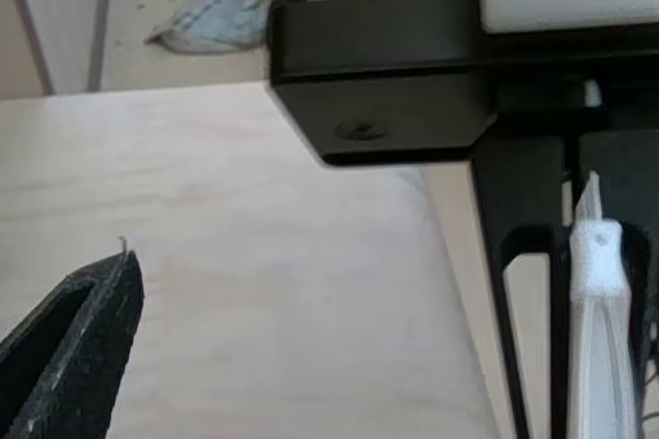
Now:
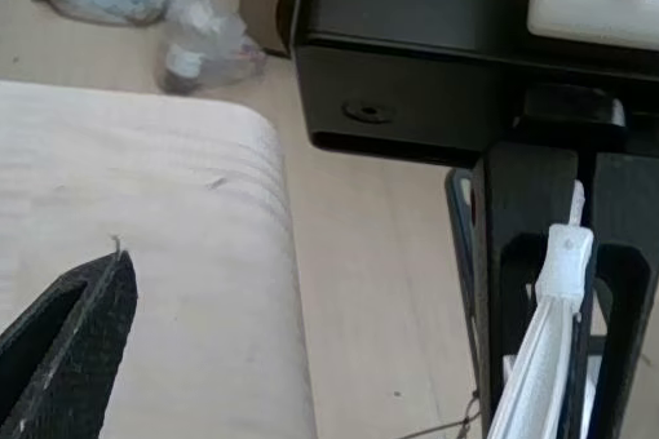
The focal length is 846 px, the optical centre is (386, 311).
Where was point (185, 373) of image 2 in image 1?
[343, 355]
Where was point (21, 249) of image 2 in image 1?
[161, 251]
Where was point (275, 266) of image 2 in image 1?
[421, 233]
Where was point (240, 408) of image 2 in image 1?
[406, 384]
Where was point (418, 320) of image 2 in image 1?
hidden
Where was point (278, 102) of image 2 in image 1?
hidden
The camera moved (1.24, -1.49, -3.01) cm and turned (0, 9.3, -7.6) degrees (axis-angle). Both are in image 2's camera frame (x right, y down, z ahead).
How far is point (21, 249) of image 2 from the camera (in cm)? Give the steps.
Same point in image 1: (161, 251)
Lens distortion: small
With the camera's turn undone = (161, 251) rotated by (0, -9.3, 7.6) degrees = (17, 207)
Parallax in y = 207 − 249 = -42 px
Pixels from centre = 207 − 311 = -104 px
Depth = (focal length × move down − pixels from centre × move ahead) ÷ parallax = (846 × (-1.49) − (-104) × (-3.01)) ÷ (-42) = (-1260.54 − 313.04) ÷ (-42) = -1573.58 ÷ (-42) = 37.5 cm
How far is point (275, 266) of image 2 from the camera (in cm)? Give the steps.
Same point in image 1: (421, 233)
Lens distortion: small
With the camera's turn undone = (421, 233) rotated by (0, -9.3, 7.6) degrees = (294, 229)
Parallax in y = 229 − 266 = -37 px
Pixels from centre = 229 − 311 = -82 px
Depth = (focal length × move down − pixels from centre × move ahead) ÷ parallax = (846 × (-1.49) − (-82) × (-3.01)) ÷ (-37) = (-1260.54 − 246.82) ÷ (-37) = -1507.36 ÷ (-37) = 40.7 cm
